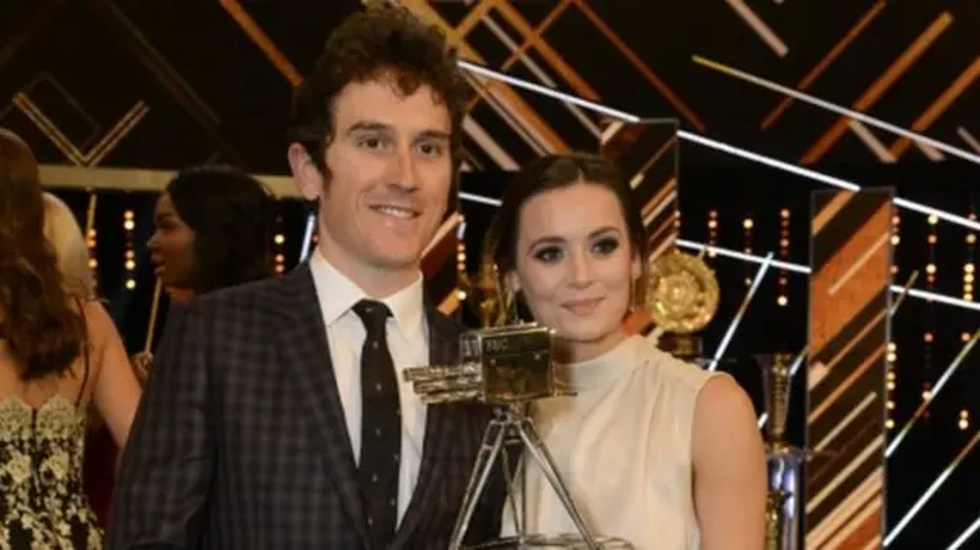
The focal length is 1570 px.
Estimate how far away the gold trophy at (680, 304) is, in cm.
416.8
